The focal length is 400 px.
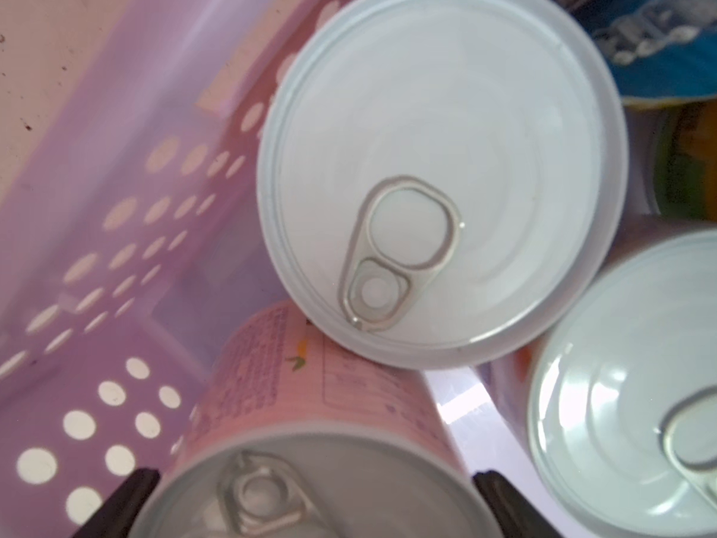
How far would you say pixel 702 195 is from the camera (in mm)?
128

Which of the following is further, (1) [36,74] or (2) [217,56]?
(1) [36,74]

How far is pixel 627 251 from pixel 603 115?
0.028 metres

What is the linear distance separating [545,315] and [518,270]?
0.012m

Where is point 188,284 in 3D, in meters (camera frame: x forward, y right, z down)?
(0.151, -0.068, 0.006)

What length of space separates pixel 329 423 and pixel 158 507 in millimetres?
33

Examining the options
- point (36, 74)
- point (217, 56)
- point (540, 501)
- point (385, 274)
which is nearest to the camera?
point (217, 56)

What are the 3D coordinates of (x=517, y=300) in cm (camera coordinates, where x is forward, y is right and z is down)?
(9.4, 3.5, 0.7)

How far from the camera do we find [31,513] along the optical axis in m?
0.082

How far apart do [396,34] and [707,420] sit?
10.7 centimetres

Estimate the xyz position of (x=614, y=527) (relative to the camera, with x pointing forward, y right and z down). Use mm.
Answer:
(107, 63, 61)

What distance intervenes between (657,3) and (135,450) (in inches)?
6.01

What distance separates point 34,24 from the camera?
0.131 meters

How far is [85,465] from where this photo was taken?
9.7cm

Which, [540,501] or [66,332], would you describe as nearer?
[66,332]

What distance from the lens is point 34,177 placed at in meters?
0.064

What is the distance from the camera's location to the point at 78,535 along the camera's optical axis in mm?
68

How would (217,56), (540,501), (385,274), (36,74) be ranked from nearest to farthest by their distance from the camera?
1. (217,56)
2. (385,274)
3. (36,74)
4. (540,501)

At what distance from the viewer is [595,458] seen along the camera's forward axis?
0.103 m

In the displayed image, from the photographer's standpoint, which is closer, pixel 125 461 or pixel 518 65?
pixel 518 65

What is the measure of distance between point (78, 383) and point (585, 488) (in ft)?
0.460

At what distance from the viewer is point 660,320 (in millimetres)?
95

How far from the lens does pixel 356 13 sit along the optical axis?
7.9 cm
